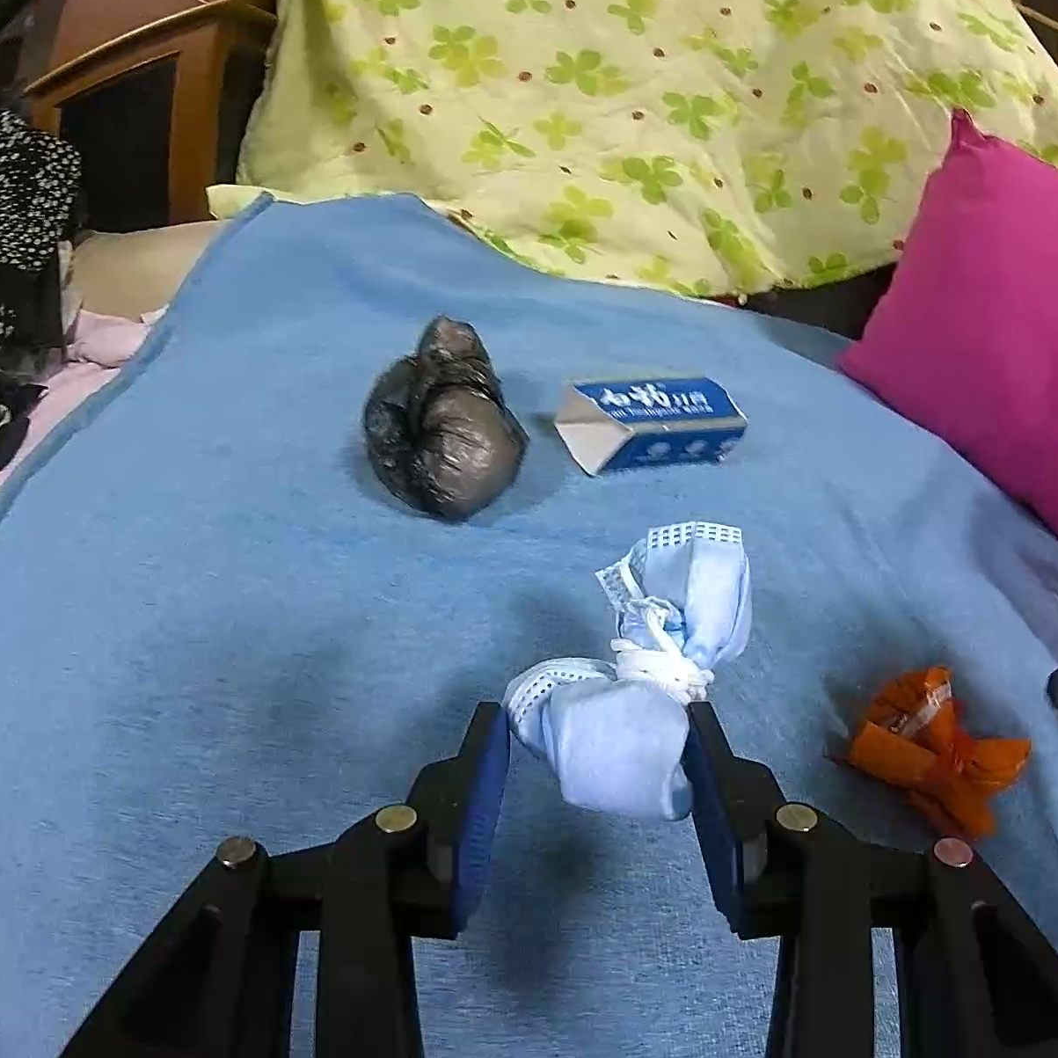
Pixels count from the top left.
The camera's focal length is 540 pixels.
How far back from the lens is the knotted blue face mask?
110 mm.
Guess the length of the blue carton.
105 mm.
